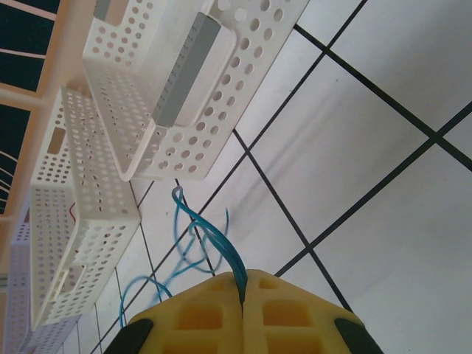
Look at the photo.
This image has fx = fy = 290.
How far to the side of the end effector does the white basket near [76, 184] lie? Write numbers in words.
Left two hundred three millimetres
how far do I still have to push forward to be even with the white basket near [76, 184]
Write numbers in words.
Two hundred fifty-five millimetres
